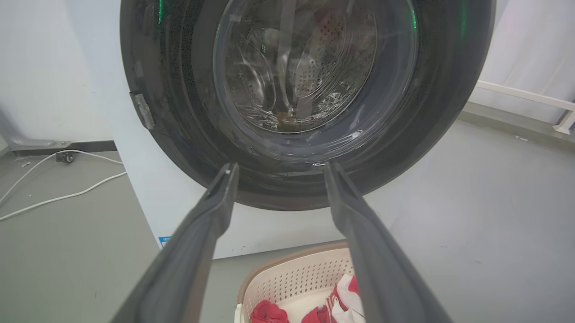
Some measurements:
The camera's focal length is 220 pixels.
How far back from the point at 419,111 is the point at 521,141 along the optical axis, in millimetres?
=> ~889 millimeters
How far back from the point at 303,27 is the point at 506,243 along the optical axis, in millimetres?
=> ~351 millimeters
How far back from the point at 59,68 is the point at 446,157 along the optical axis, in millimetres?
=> ~308 millimeters
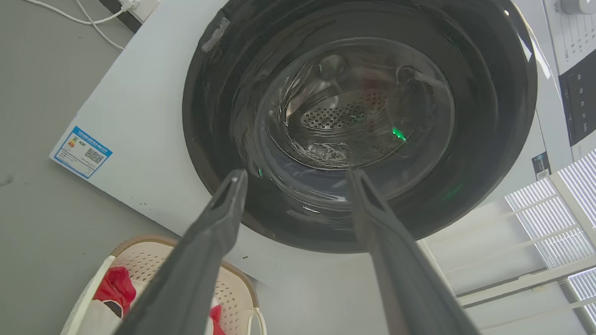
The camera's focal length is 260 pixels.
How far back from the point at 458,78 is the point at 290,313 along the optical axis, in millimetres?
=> ~461 millimeters
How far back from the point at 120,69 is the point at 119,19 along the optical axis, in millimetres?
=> ~499 millimeters
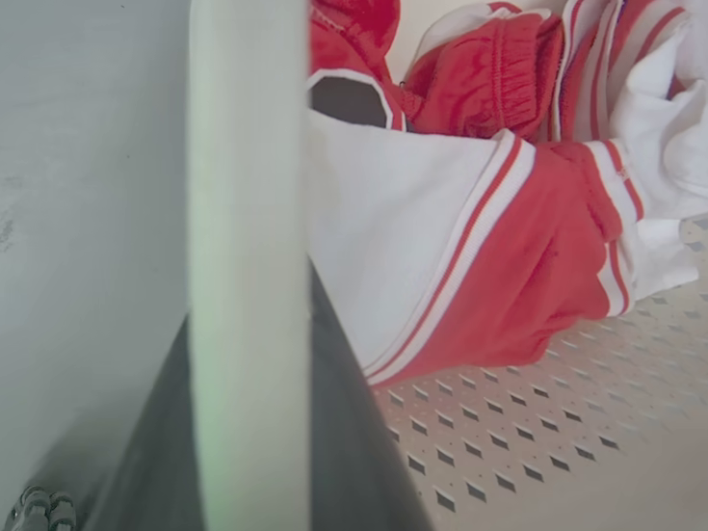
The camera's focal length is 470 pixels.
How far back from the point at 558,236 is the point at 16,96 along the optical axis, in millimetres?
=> ~62 millimeters
